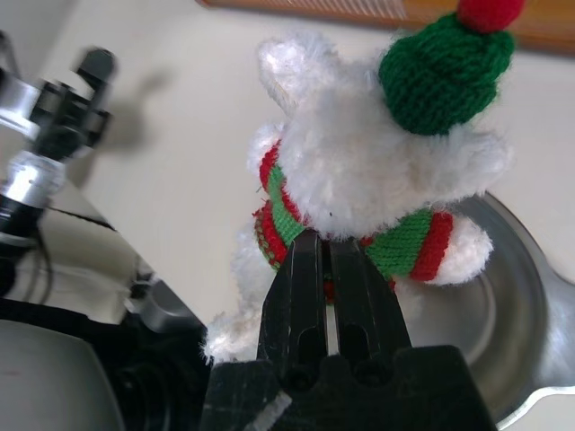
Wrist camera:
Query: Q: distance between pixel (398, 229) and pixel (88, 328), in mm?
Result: Approximately 433 millimetres
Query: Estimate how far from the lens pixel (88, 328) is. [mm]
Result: Approximately 421 millimetres
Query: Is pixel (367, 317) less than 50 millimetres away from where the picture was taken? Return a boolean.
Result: False
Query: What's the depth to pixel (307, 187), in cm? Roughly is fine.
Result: Approximately 10 centimetres
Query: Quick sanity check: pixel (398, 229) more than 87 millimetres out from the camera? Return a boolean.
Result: True
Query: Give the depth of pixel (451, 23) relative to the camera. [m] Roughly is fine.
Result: Approximately 0.08 metres
